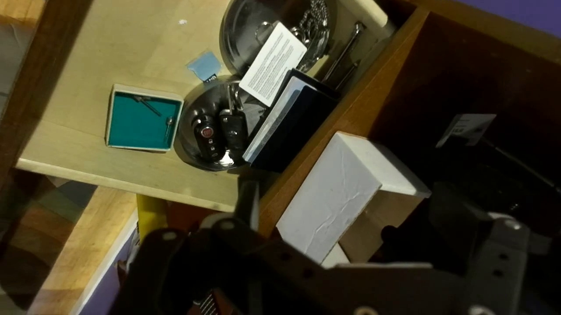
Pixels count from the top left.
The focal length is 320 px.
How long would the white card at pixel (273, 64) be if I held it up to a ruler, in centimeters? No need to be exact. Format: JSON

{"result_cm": 9}

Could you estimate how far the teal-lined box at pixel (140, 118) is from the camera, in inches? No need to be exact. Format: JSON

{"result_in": 14}

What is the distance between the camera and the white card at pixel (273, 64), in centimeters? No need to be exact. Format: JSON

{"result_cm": 38}

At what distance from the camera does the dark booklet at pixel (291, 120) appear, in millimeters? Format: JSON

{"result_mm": 396}

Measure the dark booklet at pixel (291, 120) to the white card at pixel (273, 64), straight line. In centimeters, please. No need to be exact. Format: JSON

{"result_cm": 7}

